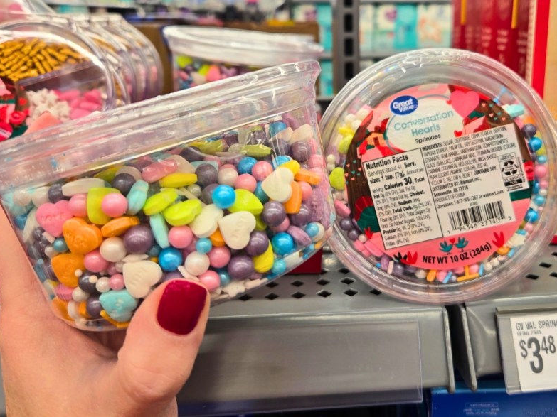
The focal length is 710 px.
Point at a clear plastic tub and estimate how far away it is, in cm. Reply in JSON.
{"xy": [168, 192], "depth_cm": 24.3}
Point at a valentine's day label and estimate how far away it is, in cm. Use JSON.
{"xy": [438, 177], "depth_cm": 29.3}
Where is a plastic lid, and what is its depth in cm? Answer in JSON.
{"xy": [142, 126], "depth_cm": 24.3}
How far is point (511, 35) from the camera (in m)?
0.38
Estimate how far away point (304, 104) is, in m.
0.27
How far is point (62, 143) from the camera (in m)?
0.24
